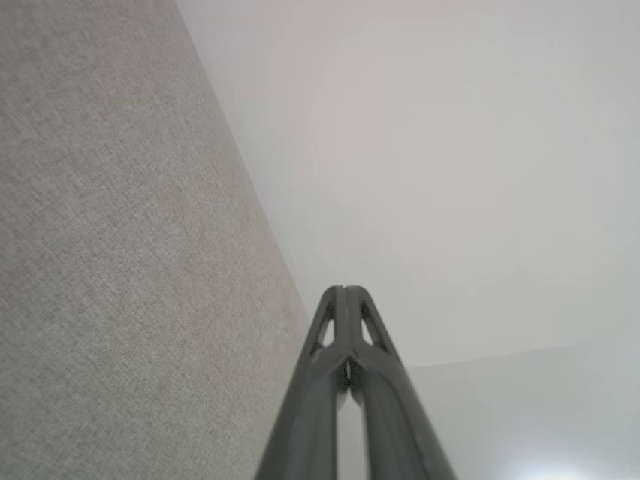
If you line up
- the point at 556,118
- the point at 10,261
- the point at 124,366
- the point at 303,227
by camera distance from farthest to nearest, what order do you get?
the point at 303,227
the point at 556,118
the point at 124,366
the point at 10,261

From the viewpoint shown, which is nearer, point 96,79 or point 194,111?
point 96,79

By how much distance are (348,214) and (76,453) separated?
1.675 feet

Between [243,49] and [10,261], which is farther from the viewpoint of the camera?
[243,49]

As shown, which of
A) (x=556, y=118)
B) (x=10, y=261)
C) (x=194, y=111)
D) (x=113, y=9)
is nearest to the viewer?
(x=10, y=261)

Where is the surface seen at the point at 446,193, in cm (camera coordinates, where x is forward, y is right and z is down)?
(58.3, 20.2, -7.6)

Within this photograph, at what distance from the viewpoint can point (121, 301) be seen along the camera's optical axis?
0.652 ft

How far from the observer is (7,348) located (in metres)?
0.146

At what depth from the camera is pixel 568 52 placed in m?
0.424

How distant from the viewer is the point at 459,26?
0.448 meters

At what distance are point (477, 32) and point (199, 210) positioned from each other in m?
0.406

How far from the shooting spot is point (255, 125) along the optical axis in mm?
554

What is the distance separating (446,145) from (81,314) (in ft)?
1.636

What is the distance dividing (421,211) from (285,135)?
0.251 metres

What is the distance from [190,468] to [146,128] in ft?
0.696

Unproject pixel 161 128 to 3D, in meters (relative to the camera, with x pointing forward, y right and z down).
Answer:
(0.265, -0.110, -0.078)

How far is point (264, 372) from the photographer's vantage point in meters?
0.326

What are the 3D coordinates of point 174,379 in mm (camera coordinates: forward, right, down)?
(222, -85, 81)

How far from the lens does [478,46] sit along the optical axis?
456mm

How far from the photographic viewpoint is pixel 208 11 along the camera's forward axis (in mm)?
474

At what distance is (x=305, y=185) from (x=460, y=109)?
0.852ft

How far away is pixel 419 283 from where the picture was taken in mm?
700

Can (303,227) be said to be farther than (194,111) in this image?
Yes
